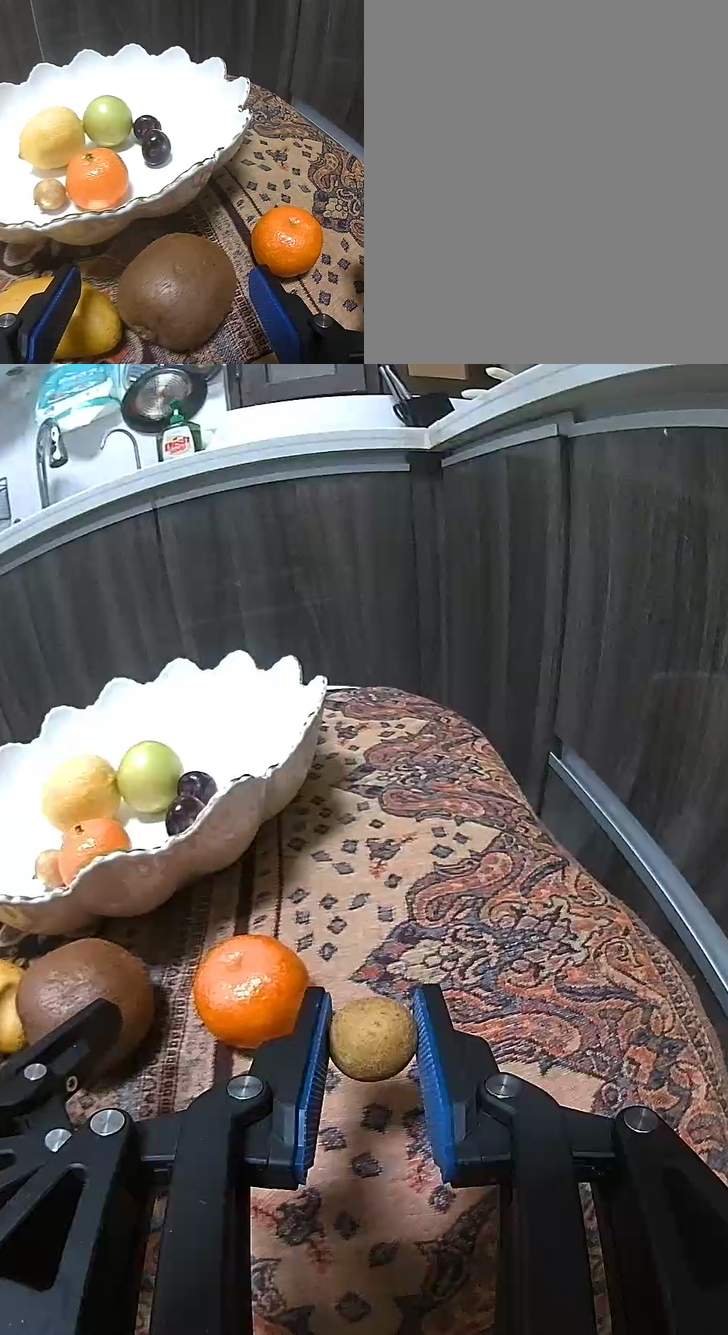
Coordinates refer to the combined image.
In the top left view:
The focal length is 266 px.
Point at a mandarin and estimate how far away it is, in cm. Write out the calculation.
Position in the image: (97, 178)
Edges: (65, 184), (128, 175)
Size in the image = √((128 − 65)² + (184 − 175)²) = 64 px
True size ≈ 4.5 cm
Distance from the camera = focal length × true size ÷ size in the image = 266 × 4.5 ÷ 64 = 18.7 cm
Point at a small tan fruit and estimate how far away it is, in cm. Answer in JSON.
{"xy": [49, 193], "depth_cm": 18.2}
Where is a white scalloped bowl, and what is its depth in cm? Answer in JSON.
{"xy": [202, 172], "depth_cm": 13.4}
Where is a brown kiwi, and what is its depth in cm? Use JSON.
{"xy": [176, 290], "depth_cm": 11.0}
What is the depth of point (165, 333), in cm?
10.6
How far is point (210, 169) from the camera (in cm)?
14.1
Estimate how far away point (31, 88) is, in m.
0.279
